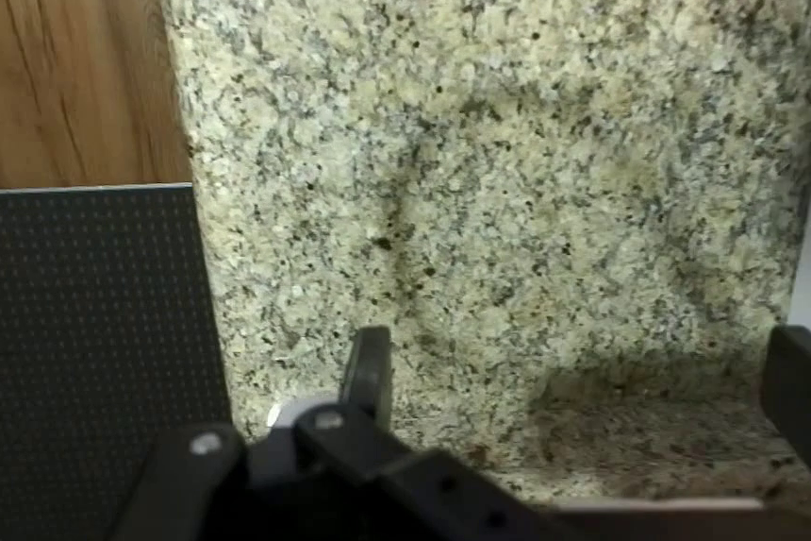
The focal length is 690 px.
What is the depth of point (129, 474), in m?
1.55
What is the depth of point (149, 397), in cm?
147.8
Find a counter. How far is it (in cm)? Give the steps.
Position in the image: (505, 228)
Edges: (201, 228), (801, 228)
Size in pixels = 801 - 201 = 600 px
Physical size ~ 45.6 cm
Depth = focal length * physical size / size in pixels = 690 * 45.6 / 600 = 52.4 cm
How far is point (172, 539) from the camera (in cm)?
8.7
